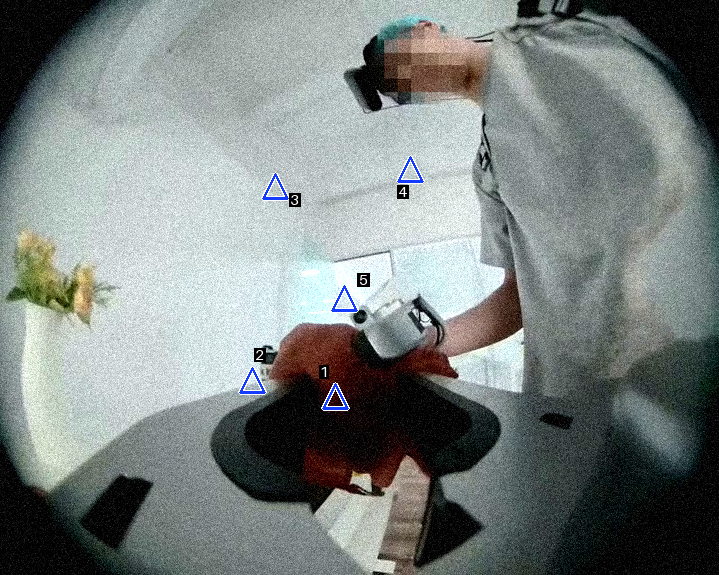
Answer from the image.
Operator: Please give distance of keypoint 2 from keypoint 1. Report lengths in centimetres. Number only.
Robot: 132
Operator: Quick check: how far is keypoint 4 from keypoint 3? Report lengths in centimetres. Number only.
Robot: 183
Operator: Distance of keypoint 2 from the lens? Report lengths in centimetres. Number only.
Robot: 101
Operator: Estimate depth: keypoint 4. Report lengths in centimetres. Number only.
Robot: 208
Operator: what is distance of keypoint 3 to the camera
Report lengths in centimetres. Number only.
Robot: 151
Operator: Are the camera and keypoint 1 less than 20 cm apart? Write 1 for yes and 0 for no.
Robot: 1
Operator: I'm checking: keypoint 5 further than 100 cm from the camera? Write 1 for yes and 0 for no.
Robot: 1
